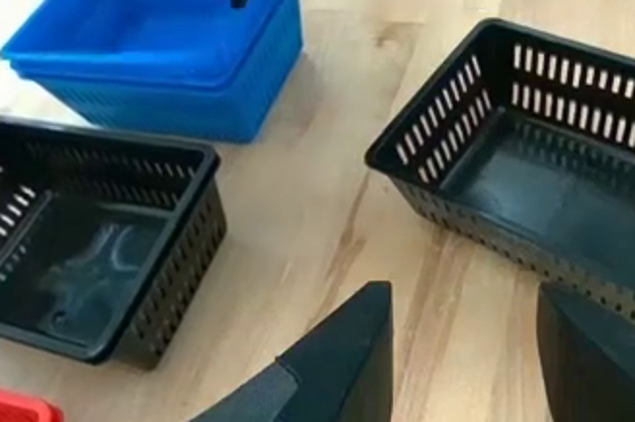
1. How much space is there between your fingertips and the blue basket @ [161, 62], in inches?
10.9 inches
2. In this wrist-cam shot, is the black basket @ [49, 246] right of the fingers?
No
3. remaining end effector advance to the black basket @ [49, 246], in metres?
0.233 metres
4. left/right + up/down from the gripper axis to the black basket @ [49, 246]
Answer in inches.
Left: 8.5 inches; down: 3.5 inches
